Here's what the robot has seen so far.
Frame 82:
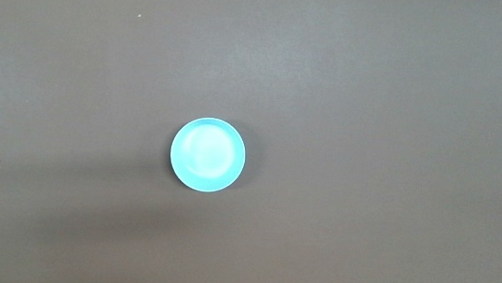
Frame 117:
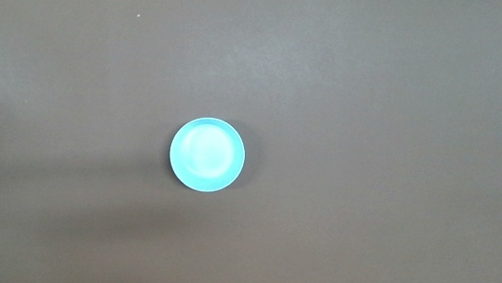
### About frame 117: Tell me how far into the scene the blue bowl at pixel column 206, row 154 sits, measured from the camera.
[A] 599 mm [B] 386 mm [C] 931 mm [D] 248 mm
[A]

